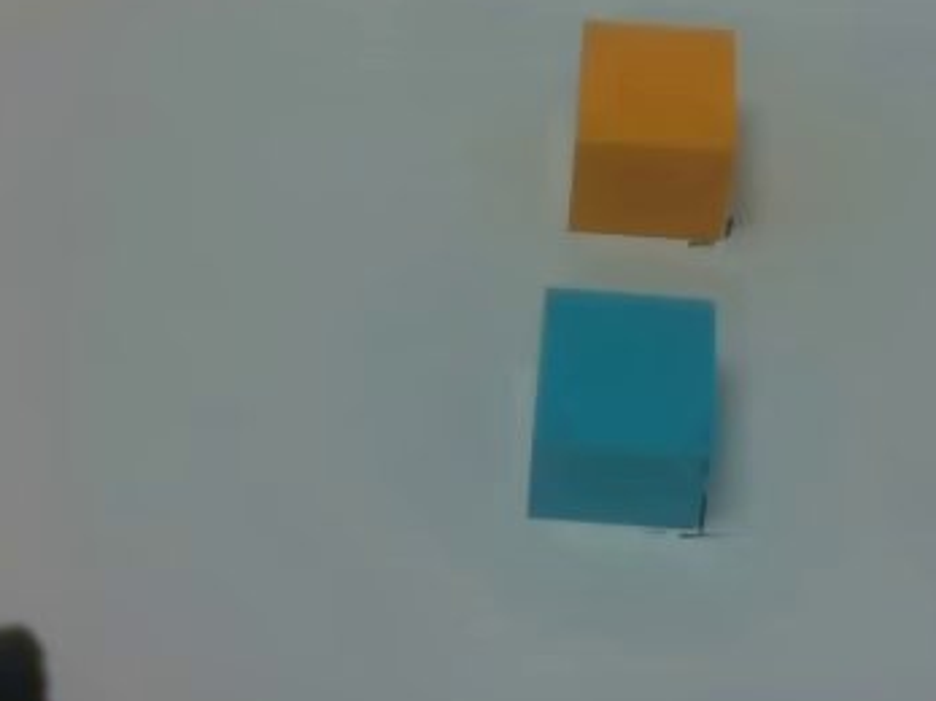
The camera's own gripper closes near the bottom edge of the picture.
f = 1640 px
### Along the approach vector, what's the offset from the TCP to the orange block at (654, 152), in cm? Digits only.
28.9

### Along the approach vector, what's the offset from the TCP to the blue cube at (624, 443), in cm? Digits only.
22.0

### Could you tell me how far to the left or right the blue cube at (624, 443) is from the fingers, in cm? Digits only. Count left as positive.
-2.2

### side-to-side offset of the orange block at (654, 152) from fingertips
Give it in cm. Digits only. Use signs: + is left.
-3.4

